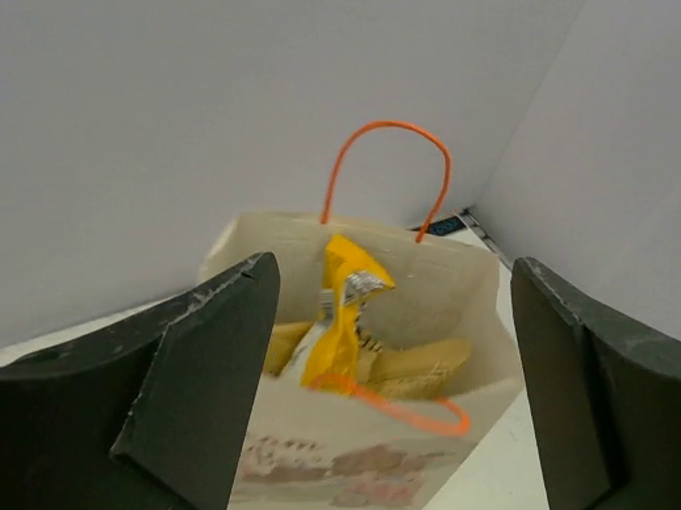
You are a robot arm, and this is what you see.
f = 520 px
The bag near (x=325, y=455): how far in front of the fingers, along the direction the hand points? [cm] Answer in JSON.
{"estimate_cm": 1.4}
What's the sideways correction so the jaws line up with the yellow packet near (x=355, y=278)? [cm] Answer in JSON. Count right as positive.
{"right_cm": -3.4}
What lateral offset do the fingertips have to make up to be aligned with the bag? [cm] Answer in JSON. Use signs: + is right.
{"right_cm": -5.5}
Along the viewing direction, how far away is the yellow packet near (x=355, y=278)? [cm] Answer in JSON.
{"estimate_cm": 36.2}
